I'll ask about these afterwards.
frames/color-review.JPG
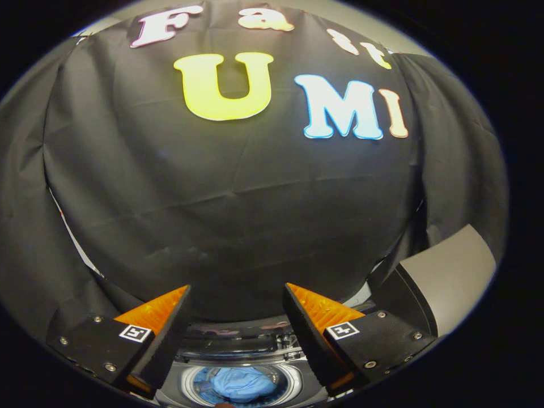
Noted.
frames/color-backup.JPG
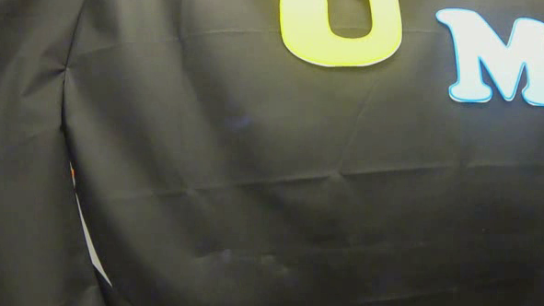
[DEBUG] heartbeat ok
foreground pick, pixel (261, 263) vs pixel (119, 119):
pixel (119, 119)
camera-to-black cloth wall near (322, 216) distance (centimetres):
57.7
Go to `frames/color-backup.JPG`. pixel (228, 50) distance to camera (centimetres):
55.1
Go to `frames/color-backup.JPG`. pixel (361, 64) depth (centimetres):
55.8
